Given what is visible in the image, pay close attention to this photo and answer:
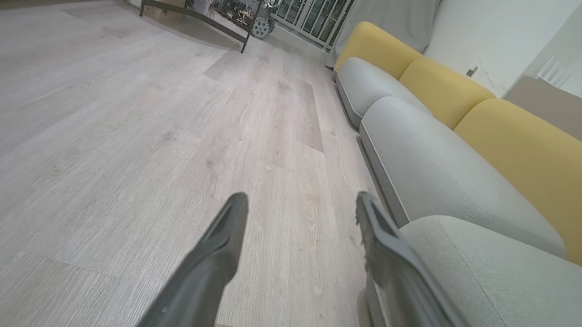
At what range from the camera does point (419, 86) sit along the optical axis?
239.9 cm

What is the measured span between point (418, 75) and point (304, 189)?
6.607 ft

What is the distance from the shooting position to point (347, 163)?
147.0 centimetres

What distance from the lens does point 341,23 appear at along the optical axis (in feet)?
11.674

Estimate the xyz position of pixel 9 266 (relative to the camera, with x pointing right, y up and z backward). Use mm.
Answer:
(-503, -185, -493)

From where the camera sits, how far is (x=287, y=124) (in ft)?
5.023

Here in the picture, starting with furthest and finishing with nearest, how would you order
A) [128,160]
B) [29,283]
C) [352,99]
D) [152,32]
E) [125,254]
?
[352,99]
[152,32]
[128,160]
[125,254]
[29,283]

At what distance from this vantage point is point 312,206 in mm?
1026

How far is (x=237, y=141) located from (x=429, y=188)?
77.7 centimetres

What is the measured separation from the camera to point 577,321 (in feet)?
1.457

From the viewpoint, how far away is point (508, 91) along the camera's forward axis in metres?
1.885

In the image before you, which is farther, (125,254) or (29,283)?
(125,254)

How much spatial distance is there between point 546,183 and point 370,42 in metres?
2.052

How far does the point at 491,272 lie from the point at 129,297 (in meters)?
0.695

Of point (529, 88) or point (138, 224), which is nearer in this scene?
point (138, 224)

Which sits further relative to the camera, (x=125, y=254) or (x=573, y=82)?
(x=573, y=82)

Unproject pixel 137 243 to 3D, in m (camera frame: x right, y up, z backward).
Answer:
(-0.344, -0.180, -0.633)

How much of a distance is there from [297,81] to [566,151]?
1784mm

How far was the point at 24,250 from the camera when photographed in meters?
0.524

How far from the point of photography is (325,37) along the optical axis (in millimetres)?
3669

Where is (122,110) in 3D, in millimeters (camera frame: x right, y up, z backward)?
(-589, 187, -991)

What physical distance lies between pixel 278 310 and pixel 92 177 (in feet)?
1.875

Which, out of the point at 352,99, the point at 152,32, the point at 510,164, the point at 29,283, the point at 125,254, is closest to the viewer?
the point at 29,283
